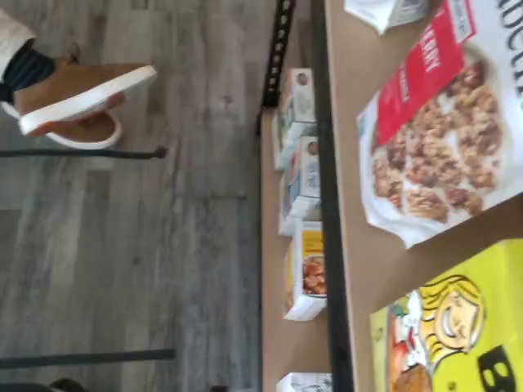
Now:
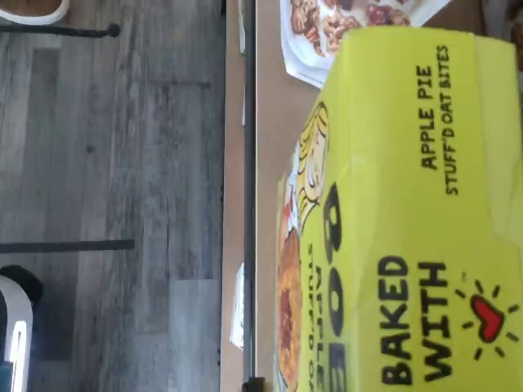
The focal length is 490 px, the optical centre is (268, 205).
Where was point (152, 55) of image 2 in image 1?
[194, 173]
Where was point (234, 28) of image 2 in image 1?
[268, 150]
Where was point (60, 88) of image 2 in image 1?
[111, 205]
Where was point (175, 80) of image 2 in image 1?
[214, 195]
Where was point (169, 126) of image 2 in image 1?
[209, 237]
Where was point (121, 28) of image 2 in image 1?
[167, 151]
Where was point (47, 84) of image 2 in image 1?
[99, 202]
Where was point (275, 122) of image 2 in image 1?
[361, 263]
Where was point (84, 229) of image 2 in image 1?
[128, 339]
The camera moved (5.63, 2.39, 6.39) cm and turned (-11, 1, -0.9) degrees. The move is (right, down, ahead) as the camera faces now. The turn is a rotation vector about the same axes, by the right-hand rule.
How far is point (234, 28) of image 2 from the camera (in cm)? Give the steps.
Same point in image 1: (268, 150)
Lens distortion: small
With the camera's turn undone = (268, 150) rotated by (11, -1, 0.9) degrees = (261, 51)
Parallax in x = 261 - 234 = 27 px
Pixels from centre = 261 - 268 = -7 px
Depth = (focal length · move right - pixels from centre · move ahead) / parallax = (490 · 5.63 - (-7) · 6.39) / 27 = (2758.7 - (-44.73)) / 27 = 2803.43 / 27 = 103.8 cm
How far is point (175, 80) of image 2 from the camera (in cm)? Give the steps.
Same point in image 1: (214, 195)
Lens distortion: small
With the camera's turn undone = (214, 195) rotated by (11, -1, 0.9) degrees = (205, 98)
Parallax in x = 205 - 175 = 30 px
Pixels from centre = 205 - 268 = -63 px
Depth = (focal length · move right - pixels from centre · move ahead) / parallax = (490 · 5.63 - (-63) · 6.39) / 30 = (2758.7 - (-402.57)) / 30 = 3161.27 / 30 = 105.4 cm
